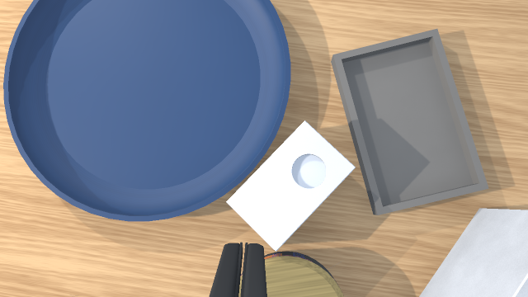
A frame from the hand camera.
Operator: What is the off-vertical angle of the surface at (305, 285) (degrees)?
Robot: 90 degrees
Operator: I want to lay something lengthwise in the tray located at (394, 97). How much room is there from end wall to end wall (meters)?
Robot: 0.117 metres
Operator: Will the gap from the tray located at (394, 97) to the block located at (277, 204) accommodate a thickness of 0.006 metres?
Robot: yep
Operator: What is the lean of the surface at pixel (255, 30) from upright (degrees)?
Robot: 67 degrees
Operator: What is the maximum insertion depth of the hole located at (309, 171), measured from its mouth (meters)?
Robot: 0.004 metres
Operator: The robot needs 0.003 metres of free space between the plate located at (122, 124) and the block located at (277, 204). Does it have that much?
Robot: yep
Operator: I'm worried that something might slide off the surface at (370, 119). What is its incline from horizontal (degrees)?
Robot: 0 degrees
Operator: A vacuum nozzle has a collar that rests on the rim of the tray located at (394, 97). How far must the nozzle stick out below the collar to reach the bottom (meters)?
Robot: 0.010 metres
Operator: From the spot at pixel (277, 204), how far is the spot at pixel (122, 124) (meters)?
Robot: 0.148 metres
